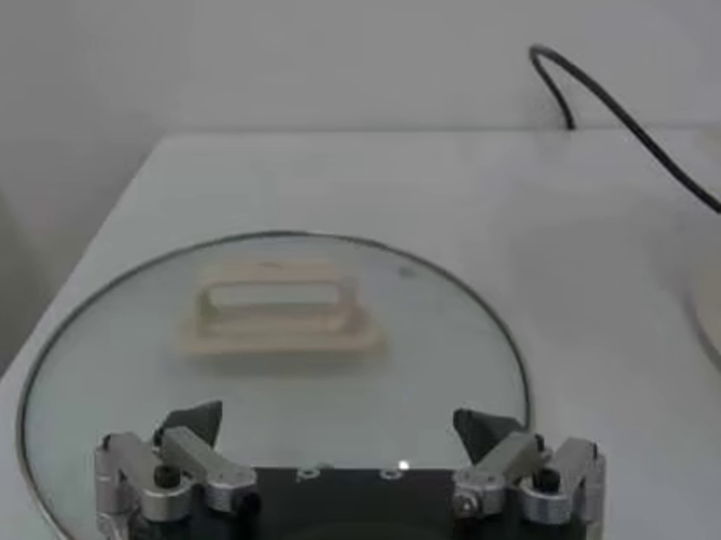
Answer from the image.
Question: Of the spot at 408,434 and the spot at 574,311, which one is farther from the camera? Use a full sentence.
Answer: Between the spot at 574,311 and the spot at 408,434, the one lying at greater depth is the spot at 574,311.

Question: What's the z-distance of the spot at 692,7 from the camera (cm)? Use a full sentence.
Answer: Looking through the camera, the spot at 692,7 is about 59.1cm away.

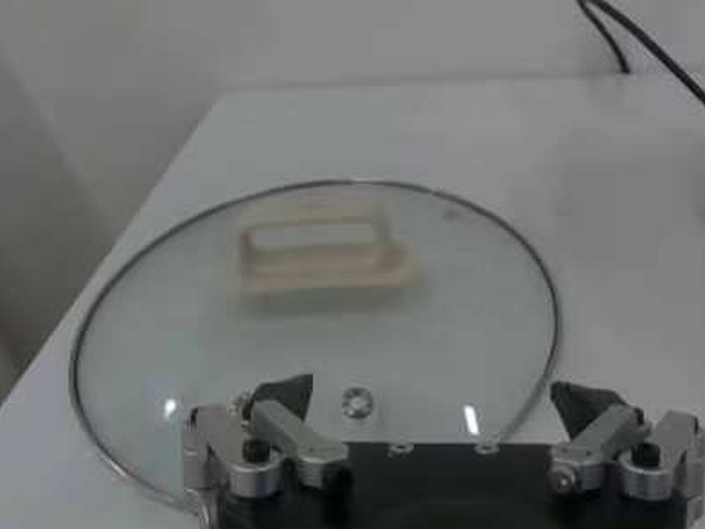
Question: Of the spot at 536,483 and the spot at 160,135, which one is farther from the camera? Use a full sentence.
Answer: Between the spot at 160,135 and the spot at 536,483, the one lying at greater depth is the spot at 160,135.

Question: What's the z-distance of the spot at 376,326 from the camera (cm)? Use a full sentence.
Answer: Looking through the camera, the spot at 376,326 is about 33.1cm away.

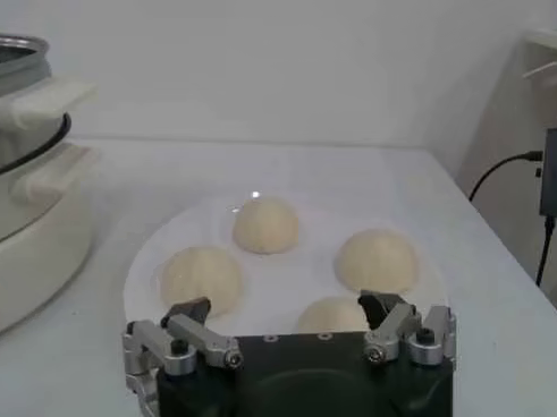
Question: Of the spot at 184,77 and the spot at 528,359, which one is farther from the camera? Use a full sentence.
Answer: Between the spot at 528,359 and the spot at 184,77, the one lying at greater depth is the spot at 184,77.

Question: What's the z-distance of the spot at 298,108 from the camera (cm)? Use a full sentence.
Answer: Looking through the camera, the spot at 298,108 is about 71.0cm away.

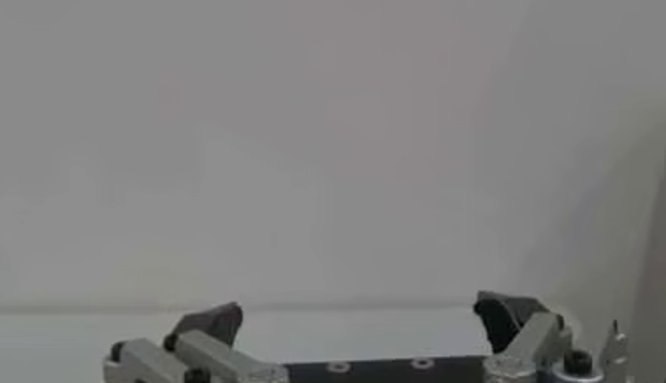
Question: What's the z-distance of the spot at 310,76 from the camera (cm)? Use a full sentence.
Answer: Looking through the camera, the spot at 310,76 is about 58.1cm away.

